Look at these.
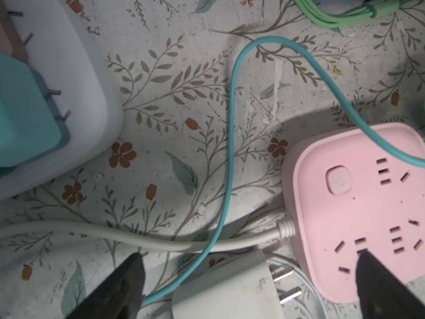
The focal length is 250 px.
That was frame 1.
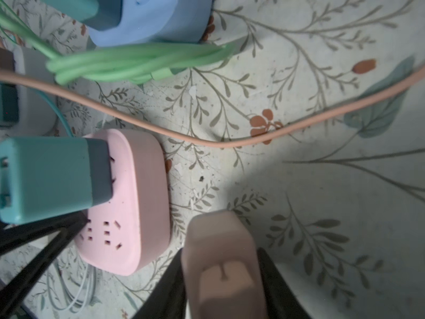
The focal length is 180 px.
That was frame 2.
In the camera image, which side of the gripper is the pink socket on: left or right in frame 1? right
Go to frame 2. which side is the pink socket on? left
